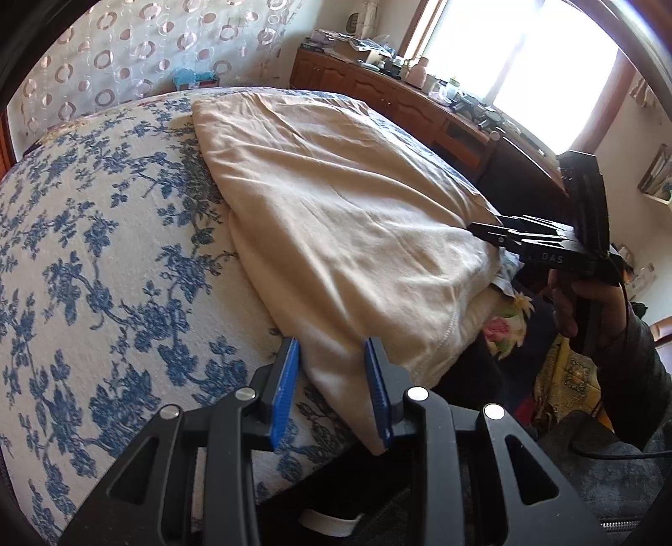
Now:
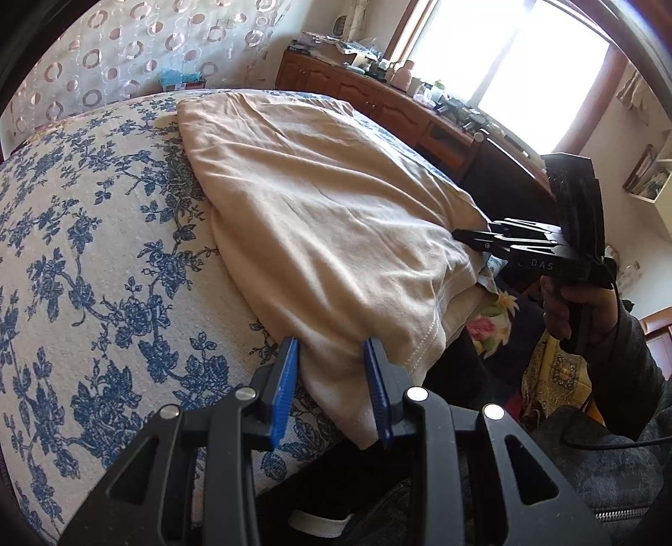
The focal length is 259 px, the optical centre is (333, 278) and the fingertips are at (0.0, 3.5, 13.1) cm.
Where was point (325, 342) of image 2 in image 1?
[341, 349]
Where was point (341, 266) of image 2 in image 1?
[360, 272]
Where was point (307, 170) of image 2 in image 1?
[326, 172]
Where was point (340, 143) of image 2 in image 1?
[358, 143]
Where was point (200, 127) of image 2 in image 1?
[216, 129]
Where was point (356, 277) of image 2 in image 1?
[375, 283]
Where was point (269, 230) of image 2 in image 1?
[287, 235]
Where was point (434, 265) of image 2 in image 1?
[452, 269]
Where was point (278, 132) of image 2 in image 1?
[295, 133]
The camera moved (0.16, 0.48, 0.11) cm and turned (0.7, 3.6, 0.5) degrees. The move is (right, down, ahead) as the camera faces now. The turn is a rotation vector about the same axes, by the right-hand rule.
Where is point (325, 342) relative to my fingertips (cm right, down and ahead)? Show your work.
Same point in image 1: (341, 349)
Lens distortion: small
Corrected for the turn = (341, 349) rotated by (-0.7, -3.6, -0.5) degrees = (325, 352)
Disparity in y = 352 - 342 = 10 px
Pixels from centre = 352 - 278 = 74 px
Depth = (focal length * move down - pixels from centre * move ahead) / disparity = (259 * 0.48 - 74 * 0.11) / 10 = (124.32 - 8.14) / 10 = 116.18 / 10 = 11.6 cm
Right of the camera = (x - centre x) * depth / focal length = (325 - 333) * 11.6 / 259 = -0.4 cm
Down from the camera = (y - centre y) * depth / focal length = (342 - 278) * 11.6 / 259 = 2.9 cm
Offset = (right, down, depth) - fingertips = (-0.4, 2.9, 11.6) - (0.0, 3.5, 13.1) = (-0.4, -0.6, -1.5) cm
Between the fingers? yes
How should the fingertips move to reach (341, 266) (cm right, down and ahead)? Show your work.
Same point in image 1: (360, 272)
Lens distortion: small
Corrected for the turn = (360, 272) rotated by (-0.7, -3.6, -0.5) degrees = (344, 275)
Disparity in y = 275 - 266 = 9 px, too small to triangulate
Depth ~ 14.2 cm
Right of the camera = (x - centre x) * depth / focal length = (341 - 333) * 14.2 / 259 = 0.4 cm
Down from the camera = (y - centre y) * depth / focal length = (266 - 278) * 14.2 / 259 = -0.7 cm
Offset = (right, down, depth) - fingertips = (0.4, -0.7, 14.2) - (0.0, 3.5, 13.1) = (0.4, -4.2, 1.1) cm
Between the fingers? no
